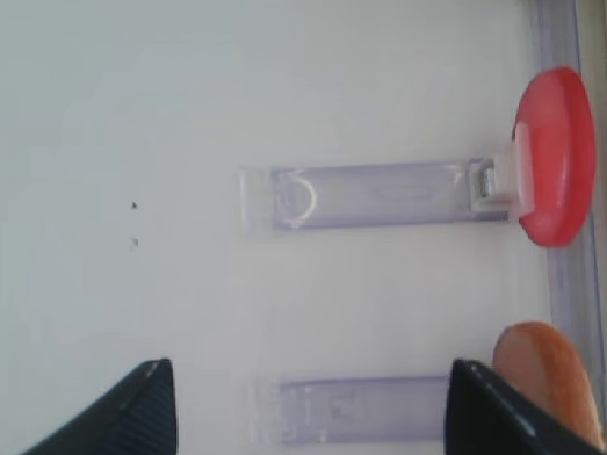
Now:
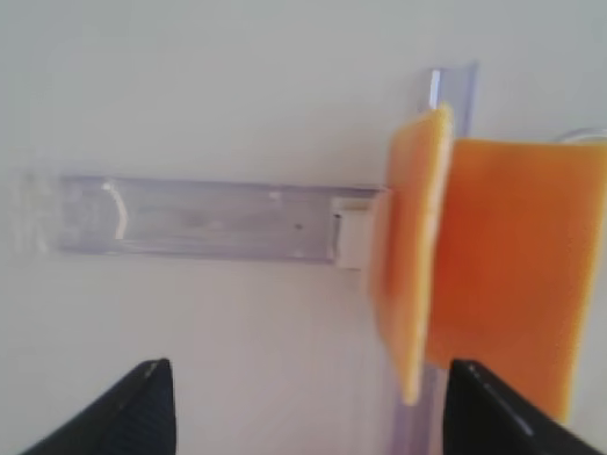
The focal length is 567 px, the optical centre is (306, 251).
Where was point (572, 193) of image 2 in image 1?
out of view
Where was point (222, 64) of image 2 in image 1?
out of view
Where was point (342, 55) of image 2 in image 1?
out of view
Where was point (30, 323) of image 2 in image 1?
[223, 31]
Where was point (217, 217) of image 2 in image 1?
out of view
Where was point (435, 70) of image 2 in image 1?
out of view
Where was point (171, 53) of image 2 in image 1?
out of view
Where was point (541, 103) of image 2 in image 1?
out of view
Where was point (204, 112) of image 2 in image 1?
out of view
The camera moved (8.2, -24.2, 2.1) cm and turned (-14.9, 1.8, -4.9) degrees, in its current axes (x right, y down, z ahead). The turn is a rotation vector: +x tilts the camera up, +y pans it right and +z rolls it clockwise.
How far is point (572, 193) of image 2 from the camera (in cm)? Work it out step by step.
Match in image 1: out of view, so can't triangulate
Depth ~ 18.1 cm
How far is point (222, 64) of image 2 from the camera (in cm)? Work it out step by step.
Match in image 1: out of view, so can't triangulate
Depth ~ 24.0 cm
